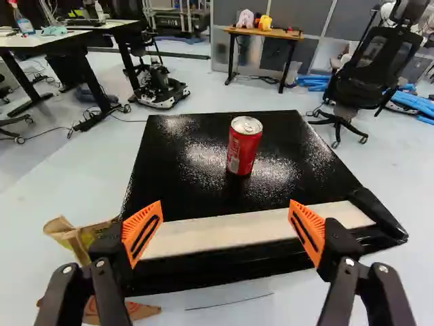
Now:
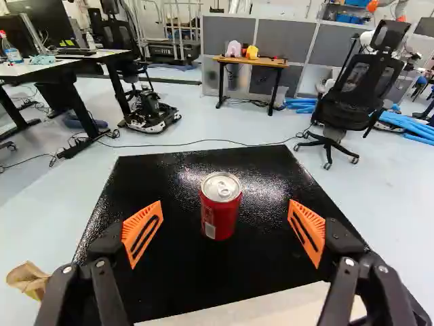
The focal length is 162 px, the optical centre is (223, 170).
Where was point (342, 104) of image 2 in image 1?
[356, 80]
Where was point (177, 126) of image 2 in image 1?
[186, 102]
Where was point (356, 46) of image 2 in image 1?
[376, 19]
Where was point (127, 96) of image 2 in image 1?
[136, 71]
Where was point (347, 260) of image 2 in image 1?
on the gripper
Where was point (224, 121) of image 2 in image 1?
[233, 98]
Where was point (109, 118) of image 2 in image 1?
[119, 93]
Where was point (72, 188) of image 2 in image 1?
[90, 158]
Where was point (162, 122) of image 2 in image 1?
[171, 98]
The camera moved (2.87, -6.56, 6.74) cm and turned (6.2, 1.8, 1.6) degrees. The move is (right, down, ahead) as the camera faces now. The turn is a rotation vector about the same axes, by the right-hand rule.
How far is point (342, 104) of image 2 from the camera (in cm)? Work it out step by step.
Same point in image 1: (356, 80)
Lens distortion: small
Corrected for the turn = (356, 80) rotated by (-6.2, -1.8, -1.6) degrees = (339, 100)
Shift in y = 100 - 104 = -4 px, too small to triangulate
Depth ≈ 147.3 cm
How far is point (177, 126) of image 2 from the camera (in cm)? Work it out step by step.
Same point in image 1: (186, 102)
Lens distortion: small
Corrected for the turn = (186, 102) rotated by (-6.2, -1.8, -1.6) degrees = (181, 122)
Shift in x = 181 - 177 = 4 px, too small to triangulate
Depth ≈ 218.0 cm
